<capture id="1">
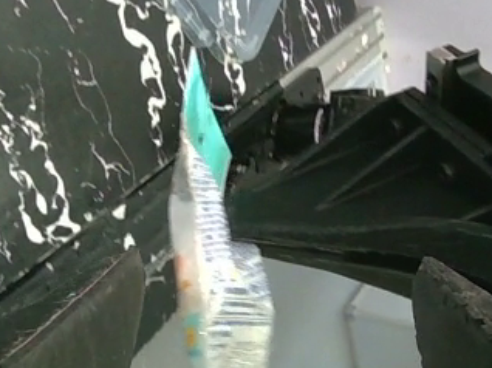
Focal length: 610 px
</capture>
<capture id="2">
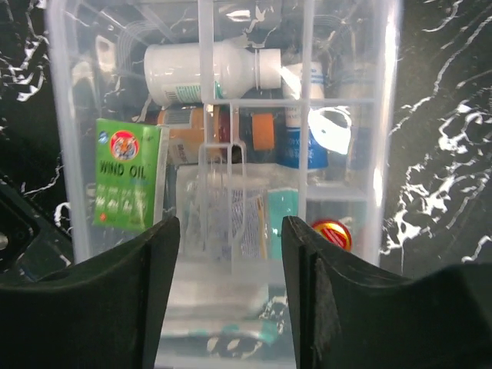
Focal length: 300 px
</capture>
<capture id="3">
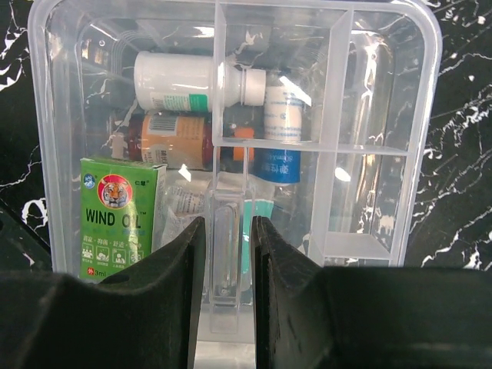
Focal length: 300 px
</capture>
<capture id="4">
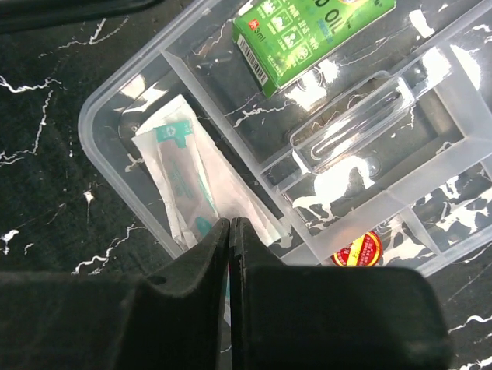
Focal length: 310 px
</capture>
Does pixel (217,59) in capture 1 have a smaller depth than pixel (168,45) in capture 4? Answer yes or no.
no
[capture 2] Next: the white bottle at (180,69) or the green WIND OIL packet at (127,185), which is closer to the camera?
the green WIND OIL packet
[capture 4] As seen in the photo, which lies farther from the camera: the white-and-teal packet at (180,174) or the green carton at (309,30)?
the white-and-teal packet
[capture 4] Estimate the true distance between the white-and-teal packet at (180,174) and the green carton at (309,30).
8.4 cm
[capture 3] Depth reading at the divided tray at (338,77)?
14.2 cm
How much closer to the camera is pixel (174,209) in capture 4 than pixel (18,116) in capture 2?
12.8 cm
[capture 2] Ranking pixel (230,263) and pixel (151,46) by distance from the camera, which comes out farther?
pixel (151,46)
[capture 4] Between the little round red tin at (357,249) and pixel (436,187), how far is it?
4.9 cm
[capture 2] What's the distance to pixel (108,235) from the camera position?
16.6 cm
